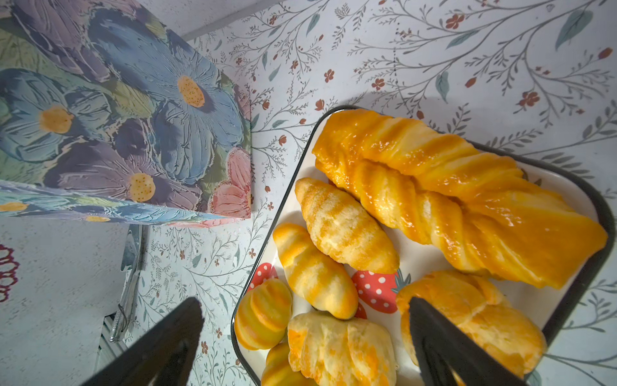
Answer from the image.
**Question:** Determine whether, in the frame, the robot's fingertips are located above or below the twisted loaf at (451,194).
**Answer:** Below.

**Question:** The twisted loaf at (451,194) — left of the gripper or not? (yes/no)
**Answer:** No.

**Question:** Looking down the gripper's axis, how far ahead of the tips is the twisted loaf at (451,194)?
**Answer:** 10.0 cm.

